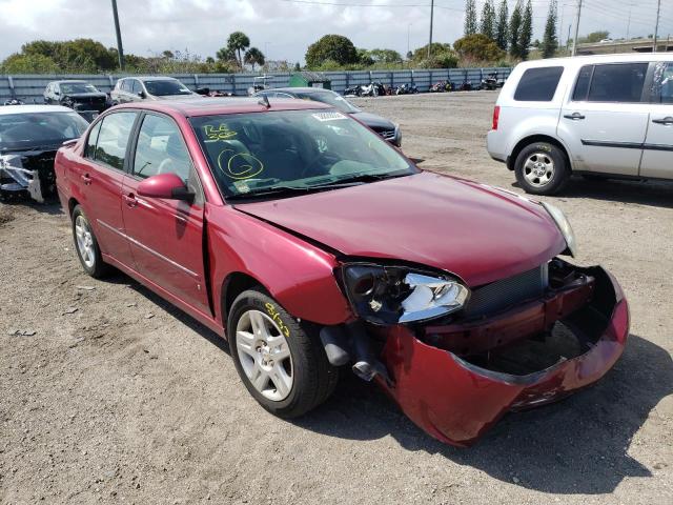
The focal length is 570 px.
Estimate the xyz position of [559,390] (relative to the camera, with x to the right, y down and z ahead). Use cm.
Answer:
(103, 64, 260)

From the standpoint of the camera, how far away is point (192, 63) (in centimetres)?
4591

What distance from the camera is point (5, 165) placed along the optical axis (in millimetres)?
8203

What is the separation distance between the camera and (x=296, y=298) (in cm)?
271

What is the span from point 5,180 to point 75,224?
391 centimetres

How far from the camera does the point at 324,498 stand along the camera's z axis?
2.56 meters

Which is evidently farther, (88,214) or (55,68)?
(55,68)

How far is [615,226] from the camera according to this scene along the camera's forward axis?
662 centimetres

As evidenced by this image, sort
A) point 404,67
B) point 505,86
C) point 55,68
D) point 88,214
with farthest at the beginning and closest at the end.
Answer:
point 404,67 > point 55,68 > point 505,86 > point 88,214

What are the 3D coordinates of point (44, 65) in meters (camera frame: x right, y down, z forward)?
(-20.22, -12.94, 39.22)

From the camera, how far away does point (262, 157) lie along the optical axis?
3.65 metres

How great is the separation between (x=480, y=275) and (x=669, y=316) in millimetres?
2445

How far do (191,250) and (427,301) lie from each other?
160cm

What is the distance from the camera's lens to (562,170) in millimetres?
7926

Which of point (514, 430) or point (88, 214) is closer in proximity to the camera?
point (514, 430)

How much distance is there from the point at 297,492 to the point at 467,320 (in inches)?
44.1

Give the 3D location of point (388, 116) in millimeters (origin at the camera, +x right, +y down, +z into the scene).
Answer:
(2090, -5467, 22719)

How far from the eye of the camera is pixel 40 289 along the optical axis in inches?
205

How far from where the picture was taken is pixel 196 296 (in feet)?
11.8

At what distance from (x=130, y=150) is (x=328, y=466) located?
276cm

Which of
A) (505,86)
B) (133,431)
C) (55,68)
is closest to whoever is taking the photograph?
(133,431)

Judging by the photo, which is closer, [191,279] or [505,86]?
[191,279]

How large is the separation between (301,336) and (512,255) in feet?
3.63
